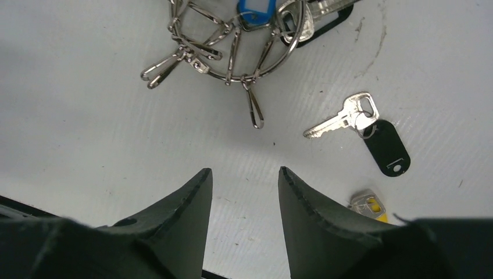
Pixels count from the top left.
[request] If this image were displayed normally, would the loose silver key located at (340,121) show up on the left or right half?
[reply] right
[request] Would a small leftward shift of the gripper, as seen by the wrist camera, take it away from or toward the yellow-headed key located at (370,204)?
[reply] away from
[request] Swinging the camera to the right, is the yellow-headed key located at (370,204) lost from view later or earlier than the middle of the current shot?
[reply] later
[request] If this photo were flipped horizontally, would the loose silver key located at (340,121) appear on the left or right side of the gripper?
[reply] left
